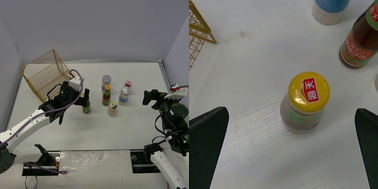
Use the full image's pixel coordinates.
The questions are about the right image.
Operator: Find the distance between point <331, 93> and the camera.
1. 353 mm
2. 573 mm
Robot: 1
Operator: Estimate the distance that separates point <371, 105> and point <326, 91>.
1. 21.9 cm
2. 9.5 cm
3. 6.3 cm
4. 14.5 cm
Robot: 1
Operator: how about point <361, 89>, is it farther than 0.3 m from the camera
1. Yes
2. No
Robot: 1
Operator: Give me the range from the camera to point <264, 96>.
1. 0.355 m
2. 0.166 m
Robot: 1
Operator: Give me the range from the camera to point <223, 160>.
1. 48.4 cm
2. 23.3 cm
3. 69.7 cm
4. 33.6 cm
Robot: 4
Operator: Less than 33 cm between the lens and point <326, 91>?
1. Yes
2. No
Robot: 1
